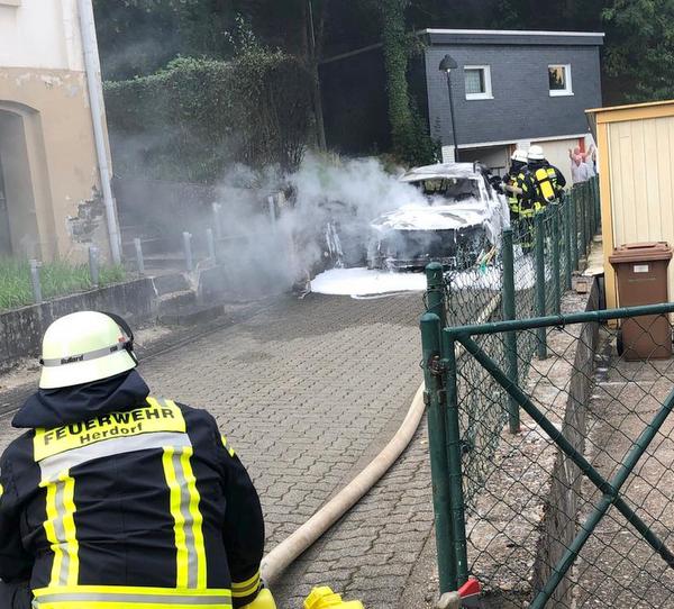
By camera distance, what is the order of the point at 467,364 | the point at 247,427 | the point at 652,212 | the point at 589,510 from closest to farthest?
the point at 467,364, the point at 589,510, the point at 247,427, the point at 652,212

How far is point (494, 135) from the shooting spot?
26.0 m

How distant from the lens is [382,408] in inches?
292

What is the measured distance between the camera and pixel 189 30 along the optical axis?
81.1ft

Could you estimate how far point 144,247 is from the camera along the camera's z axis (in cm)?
1496

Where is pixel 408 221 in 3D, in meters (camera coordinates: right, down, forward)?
(1.12, -1.30, 14.38)

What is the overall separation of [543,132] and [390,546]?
81.6ft

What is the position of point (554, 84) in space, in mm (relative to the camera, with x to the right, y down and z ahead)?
(6898, -6969, 29047)

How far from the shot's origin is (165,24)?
25578 millimetres

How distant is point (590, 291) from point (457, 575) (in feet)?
23.1

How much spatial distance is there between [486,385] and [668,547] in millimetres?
1328

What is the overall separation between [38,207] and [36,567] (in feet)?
36.6

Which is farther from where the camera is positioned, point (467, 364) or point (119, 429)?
point (467, 364)

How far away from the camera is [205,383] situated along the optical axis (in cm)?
878

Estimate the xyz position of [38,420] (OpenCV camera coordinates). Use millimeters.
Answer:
(-834, 325, 2559)

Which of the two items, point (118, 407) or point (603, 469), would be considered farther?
point (603, 469)

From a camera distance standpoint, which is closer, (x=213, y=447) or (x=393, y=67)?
(x=213, y=447)

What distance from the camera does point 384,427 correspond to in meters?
6.87

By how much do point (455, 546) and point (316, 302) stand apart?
33.6 feet

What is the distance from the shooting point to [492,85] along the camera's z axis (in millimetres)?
25984

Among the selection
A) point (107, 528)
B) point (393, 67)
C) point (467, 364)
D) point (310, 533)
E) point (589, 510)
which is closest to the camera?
point (107, 528)

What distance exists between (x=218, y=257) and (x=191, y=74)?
6047 mm

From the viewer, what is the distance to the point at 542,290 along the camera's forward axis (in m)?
7.09
